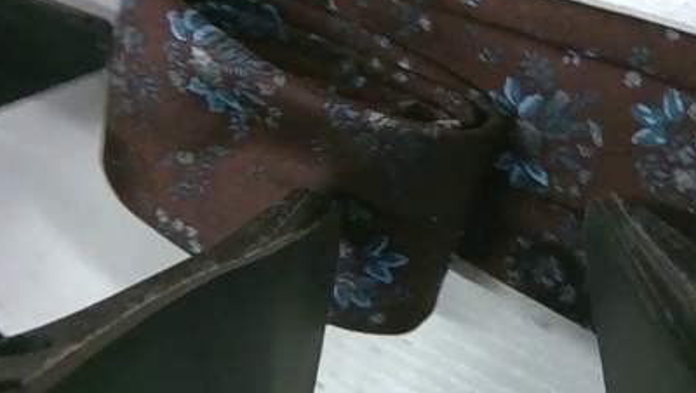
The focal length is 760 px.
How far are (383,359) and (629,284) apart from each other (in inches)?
4.23

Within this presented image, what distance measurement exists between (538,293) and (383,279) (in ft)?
0.124

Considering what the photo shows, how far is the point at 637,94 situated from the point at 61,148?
21.3 cm

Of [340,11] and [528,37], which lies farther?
[340,11]

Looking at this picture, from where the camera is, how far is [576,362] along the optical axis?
17.7 cm

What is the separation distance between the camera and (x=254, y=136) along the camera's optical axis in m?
0.155

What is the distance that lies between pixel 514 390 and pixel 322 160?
3.21 inches

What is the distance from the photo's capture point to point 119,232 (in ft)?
0.901

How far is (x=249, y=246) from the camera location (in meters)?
0.116

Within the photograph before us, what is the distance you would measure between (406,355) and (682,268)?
0.392ft

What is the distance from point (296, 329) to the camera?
13.2 cm

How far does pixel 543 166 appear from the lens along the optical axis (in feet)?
0.531

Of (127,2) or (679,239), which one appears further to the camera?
(127,2)

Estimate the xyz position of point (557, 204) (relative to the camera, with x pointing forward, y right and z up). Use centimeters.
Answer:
(16.4, 4.6, -0.2)

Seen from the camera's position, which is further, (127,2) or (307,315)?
(127,2)

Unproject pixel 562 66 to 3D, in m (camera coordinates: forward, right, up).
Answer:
(0.158, 0.047, 0.028)

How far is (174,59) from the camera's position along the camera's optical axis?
0.159m

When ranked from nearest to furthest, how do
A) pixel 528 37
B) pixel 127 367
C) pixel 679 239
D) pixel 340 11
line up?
pixel 127 367
pixel 679 239
pixel 528 37
pixel 340 11

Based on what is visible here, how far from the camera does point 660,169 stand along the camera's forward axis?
0.146 meters

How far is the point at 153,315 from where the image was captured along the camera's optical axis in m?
0.090

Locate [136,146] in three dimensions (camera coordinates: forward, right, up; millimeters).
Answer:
(178, -46, 12)

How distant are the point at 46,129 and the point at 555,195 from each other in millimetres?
202

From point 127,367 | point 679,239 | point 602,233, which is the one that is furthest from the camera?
point 602,233
